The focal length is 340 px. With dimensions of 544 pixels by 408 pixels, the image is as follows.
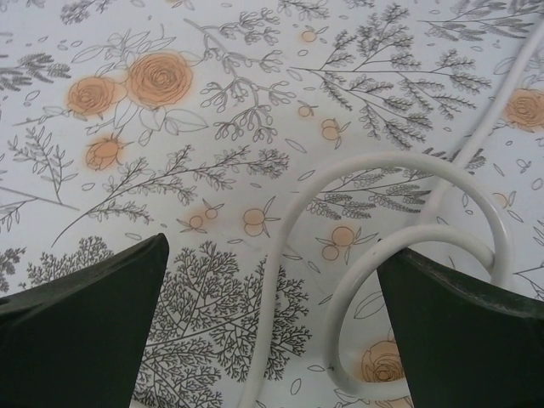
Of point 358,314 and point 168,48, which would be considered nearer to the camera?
point 358,314

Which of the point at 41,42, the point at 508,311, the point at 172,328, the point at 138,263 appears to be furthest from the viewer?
the point at 41,42

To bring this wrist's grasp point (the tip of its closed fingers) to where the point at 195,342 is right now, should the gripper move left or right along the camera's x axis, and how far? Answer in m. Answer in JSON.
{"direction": "left", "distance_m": 0.035}

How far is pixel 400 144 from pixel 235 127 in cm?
9.5

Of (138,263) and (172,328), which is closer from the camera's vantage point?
(138,263)

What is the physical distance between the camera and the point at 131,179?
18.2 cm

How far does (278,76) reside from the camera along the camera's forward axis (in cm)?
20.3

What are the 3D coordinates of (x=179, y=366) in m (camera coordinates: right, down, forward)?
(-0.044, 0.077, 0.156)

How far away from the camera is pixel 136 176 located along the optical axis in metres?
0.183

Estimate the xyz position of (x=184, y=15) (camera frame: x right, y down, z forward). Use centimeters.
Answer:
(-5.8, -12.1, 21.5)

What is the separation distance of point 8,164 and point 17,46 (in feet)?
0.263

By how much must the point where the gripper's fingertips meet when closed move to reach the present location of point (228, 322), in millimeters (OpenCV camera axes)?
(-20, 39, 13)

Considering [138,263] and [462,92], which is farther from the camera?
[462,92]

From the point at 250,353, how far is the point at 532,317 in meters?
0.124

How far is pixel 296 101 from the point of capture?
0.651ft

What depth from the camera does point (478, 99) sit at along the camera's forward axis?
20.1cm

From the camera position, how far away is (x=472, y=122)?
0.645 feet

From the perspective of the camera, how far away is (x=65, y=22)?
0.696 feet

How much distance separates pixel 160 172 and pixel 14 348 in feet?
0.423

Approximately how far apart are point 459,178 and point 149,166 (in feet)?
0.568

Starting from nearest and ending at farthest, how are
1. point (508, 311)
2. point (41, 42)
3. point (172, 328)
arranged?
point (508, 311) → point (172, 328) → point (41, 42)

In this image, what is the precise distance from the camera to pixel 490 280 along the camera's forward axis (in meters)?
0.170

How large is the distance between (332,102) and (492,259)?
122mm

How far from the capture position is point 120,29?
0.693 ft

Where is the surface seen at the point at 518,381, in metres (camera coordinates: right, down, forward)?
(0.047, 0.035, 0.064)

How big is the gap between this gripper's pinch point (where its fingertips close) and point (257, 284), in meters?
0.029

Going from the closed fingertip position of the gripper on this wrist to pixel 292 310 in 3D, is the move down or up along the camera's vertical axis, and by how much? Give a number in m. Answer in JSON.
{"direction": "down", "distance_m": 0.034}
